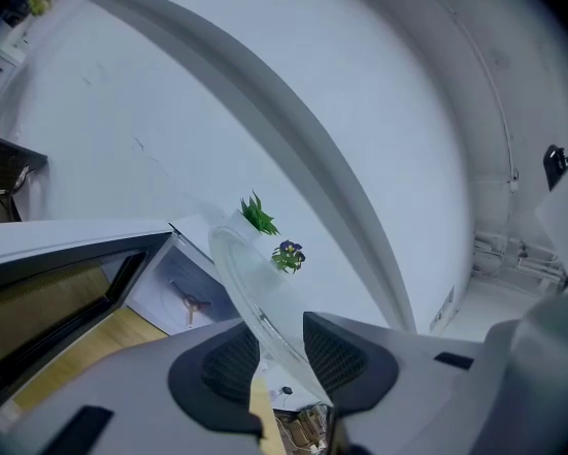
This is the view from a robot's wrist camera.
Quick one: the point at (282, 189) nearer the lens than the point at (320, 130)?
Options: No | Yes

No

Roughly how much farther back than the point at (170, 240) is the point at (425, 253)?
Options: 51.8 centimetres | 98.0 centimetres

51.8 centimetres

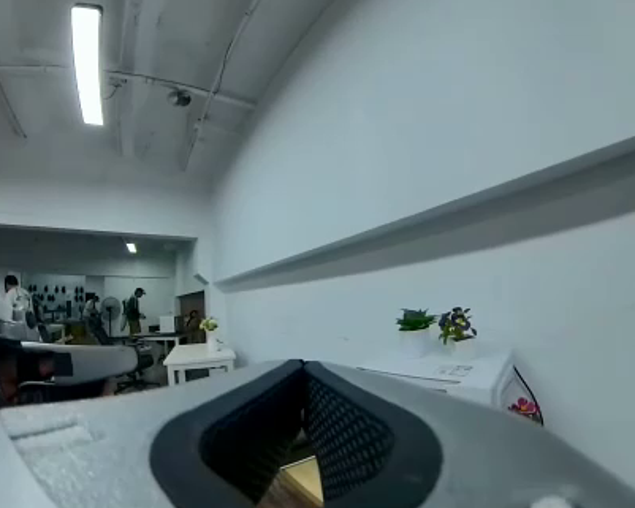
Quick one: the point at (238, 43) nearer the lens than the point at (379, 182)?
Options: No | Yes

No

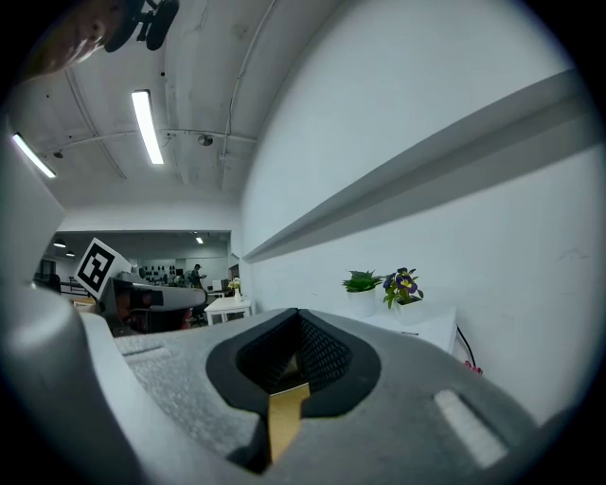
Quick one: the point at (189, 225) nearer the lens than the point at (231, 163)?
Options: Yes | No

No

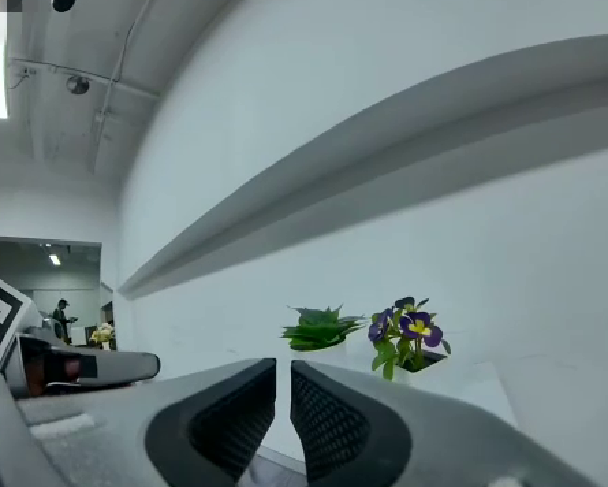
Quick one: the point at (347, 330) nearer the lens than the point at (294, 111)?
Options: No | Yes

Yes

